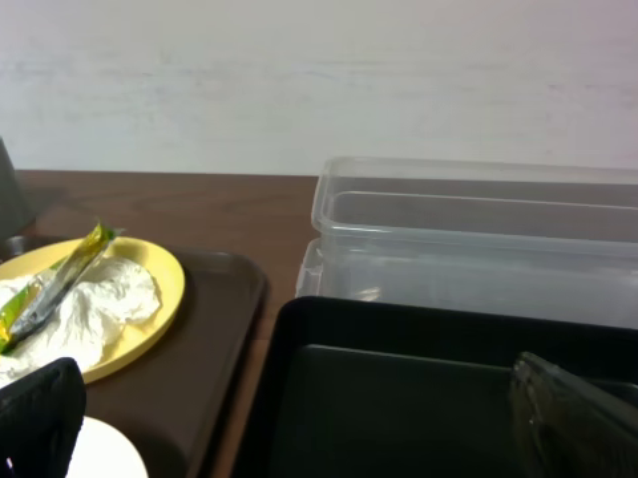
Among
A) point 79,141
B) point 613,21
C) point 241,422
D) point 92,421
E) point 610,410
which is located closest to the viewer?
point 610,410

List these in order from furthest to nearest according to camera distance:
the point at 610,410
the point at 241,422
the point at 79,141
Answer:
the point at 79,141 > the point at 241,422 > the point at 610,410

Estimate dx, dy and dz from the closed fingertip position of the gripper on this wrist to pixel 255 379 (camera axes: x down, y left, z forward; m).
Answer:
(0.065, 0.038, 0.209)

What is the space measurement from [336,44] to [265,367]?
0.412m

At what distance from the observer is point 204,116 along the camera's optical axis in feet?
1.876

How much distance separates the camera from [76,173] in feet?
1.976

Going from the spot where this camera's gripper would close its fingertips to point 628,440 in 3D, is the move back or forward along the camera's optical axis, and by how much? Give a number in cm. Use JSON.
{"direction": "back", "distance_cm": 2.8}

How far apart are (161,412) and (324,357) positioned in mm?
120

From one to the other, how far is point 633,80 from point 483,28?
0.197m

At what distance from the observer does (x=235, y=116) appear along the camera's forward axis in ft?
1.875

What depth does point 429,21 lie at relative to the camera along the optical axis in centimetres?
51.3

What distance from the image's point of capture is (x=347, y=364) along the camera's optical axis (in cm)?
31.7

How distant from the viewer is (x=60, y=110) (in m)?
0.569

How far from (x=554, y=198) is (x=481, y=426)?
0.215m

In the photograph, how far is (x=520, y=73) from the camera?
1.778ft

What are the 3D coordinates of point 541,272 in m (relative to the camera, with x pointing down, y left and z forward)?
(0.027, -0.174, 0.352)

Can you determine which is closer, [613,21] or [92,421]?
[92,421]

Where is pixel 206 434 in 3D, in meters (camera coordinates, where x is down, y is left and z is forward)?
(0.121, 0.069, 0.261)

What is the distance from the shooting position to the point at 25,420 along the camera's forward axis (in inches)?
2.86

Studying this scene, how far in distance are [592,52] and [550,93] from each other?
58 millimetres

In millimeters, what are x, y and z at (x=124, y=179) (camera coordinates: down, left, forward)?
(-83, 275, 588)

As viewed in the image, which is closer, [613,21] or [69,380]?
[69,380]

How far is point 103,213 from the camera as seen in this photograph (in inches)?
19.82

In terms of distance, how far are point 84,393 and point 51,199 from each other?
53.1 centimetres

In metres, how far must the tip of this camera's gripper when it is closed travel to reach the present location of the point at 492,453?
0.220

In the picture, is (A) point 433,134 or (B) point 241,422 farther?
(A) point 433,134

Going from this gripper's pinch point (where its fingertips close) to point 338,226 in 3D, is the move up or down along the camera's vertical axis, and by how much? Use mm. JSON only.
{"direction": "up", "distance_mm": 43}
